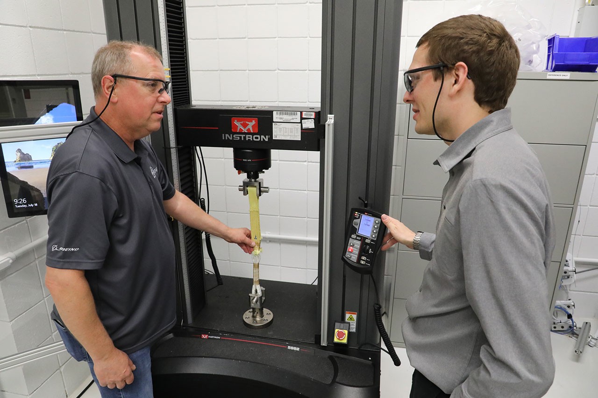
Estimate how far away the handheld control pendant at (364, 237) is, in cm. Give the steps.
Opposite edges: (371, 210), (355, 271)
Actual size ≈ 23.8 cm
Size in the image = sqrt((371 - 355)^2 + (271 - 210)^2) = 63 px
Focal length ≈ 400 px
Distance = focal length * actual size / size in the image = 400 * 23.8 / 63 = 151.1 cm
